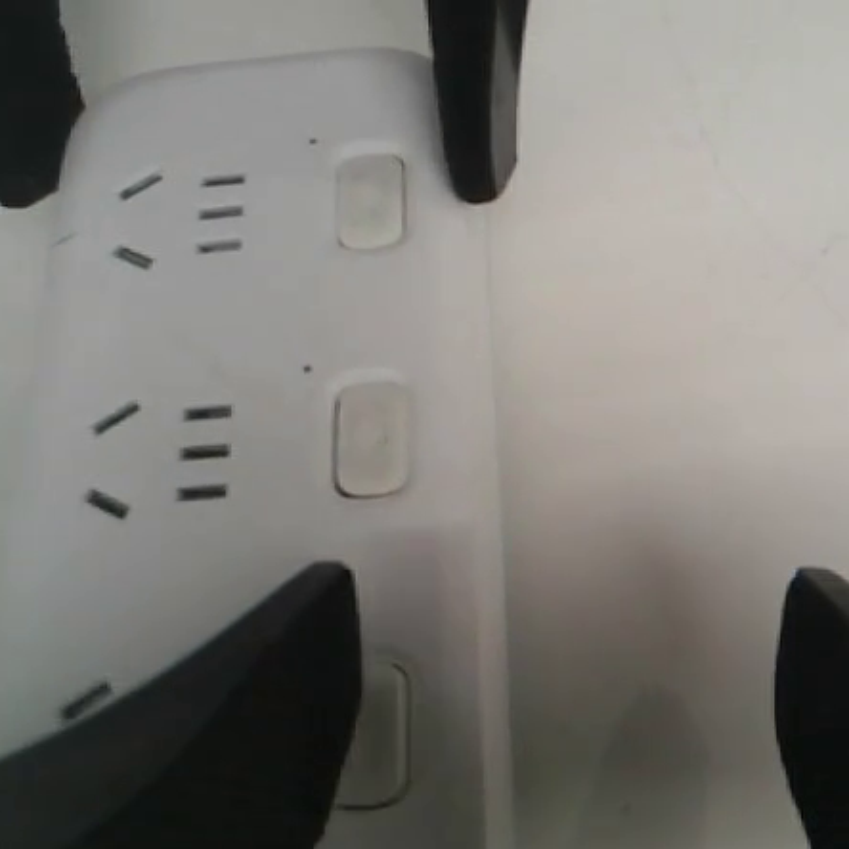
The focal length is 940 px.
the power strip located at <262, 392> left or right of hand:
Left.
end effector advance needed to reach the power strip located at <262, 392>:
3.9 centimetres.
